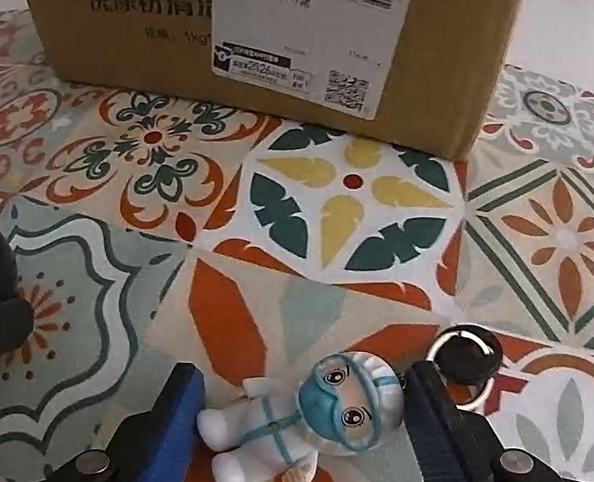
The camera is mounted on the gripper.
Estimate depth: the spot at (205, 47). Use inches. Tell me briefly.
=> The spot at (205, 47) appears at a camera distance of 7.4 inches.
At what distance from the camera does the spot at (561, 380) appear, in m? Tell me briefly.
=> The camera sees the spot at (561, 380) at a depth of 0.130 metres.
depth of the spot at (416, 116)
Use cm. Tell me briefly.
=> The z-distance from the camera to the spot at (416, 116) is 18.1 centimetres.
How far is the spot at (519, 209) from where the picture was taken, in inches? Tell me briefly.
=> In this image, the depth of the spot at (519, 209) is roughly 7.0 inches.
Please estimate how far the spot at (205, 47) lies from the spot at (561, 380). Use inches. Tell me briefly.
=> Straight-line distance, the spot at (205, 47) to the spot at (561, 380): 7.5 inches.
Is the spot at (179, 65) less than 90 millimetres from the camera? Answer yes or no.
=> No
